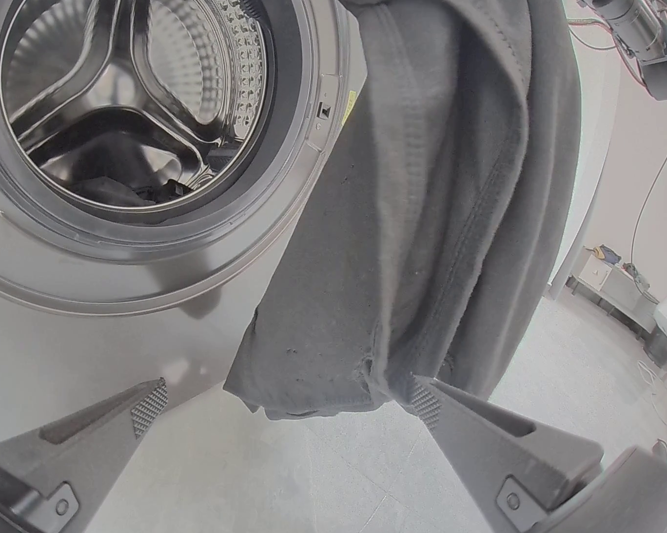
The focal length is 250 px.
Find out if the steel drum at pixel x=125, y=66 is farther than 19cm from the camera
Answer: yes
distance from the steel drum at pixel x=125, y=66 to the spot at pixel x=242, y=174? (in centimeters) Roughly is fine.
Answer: About 28cm, straight-line.
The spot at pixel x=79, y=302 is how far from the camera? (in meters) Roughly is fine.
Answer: It's roughly 0.15m from the lens.
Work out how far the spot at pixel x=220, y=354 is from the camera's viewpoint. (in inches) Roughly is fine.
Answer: About 14in.
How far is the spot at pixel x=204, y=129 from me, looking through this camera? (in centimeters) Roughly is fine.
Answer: About 45cm from the camera.
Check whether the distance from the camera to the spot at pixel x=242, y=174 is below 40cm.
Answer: yes
